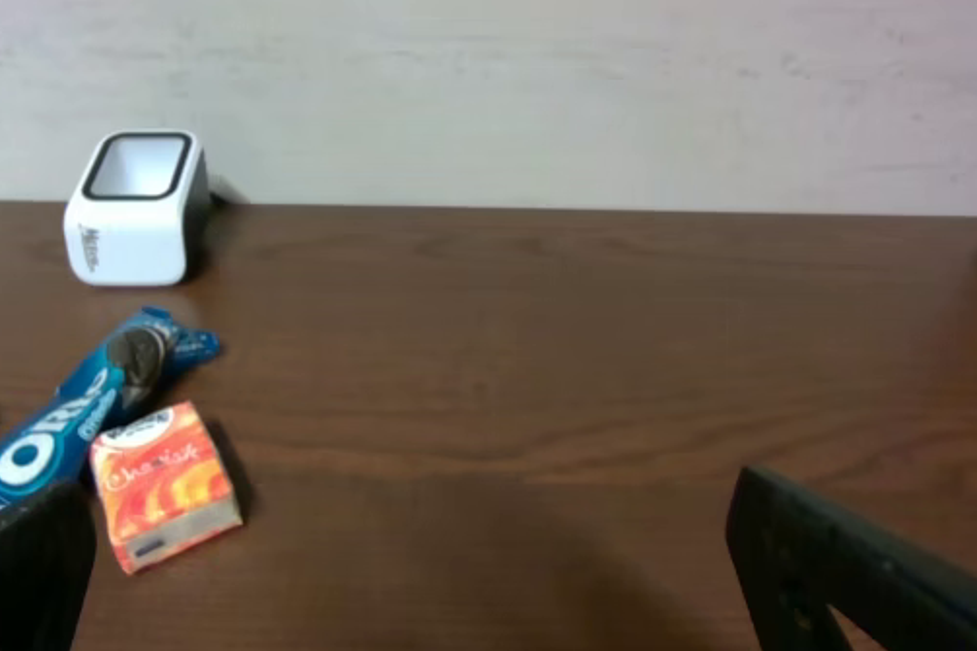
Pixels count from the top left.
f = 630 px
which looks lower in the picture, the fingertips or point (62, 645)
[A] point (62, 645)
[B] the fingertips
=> [A] point (62, 645)
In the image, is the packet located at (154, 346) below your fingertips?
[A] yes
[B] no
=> [B] no
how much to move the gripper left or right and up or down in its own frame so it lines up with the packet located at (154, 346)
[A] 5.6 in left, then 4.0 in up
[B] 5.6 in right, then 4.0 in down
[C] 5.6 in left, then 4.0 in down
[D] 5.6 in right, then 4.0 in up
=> [C] 5.6 in left, then 4.0 in down
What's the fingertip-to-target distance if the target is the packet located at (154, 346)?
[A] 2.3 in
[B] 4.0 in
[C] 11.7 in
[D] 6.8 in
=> [C] 11.7 in
